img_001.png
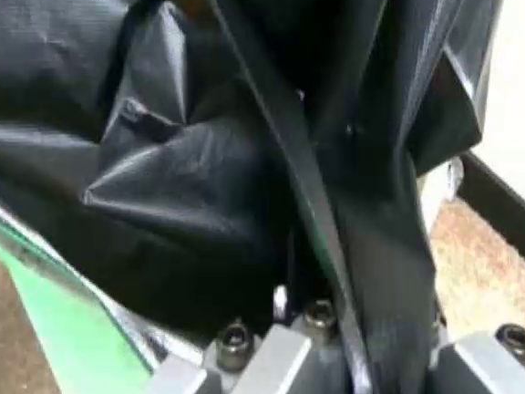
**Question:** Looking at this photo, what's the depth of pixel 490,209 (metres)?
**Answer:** 0.583 m

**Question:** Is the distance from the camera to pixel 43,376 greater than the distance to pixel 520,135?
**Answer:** no

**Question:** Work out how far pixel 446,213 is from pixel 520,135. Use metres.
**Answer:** 0.122 m

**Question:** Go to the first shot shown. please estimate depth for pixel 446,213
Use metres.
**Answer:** 0.581 m

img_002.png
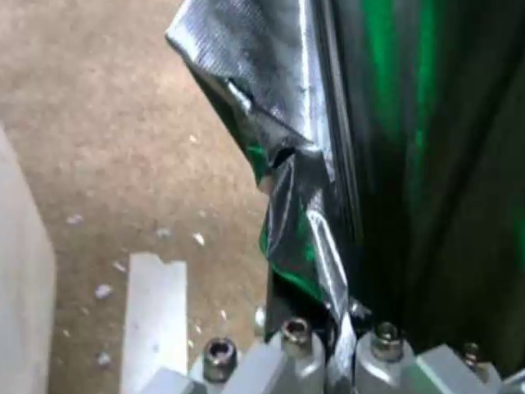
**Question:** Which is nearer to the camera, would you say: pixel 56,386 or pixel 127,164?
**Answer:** pixel 56,386

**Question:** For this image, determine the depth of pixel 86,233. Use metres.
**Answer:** 0.409 m

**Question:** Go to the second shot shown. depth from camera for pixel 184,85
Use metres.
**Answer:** 0.542 m

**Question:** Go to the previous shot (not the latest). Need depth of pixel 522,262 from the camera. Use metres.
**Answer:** 0.571 m

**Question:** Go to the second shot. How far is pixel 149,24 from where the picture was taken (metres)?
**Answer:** 0.625 m

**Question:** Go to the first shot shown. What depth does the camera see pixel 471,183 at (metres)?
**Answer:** 0.586 m

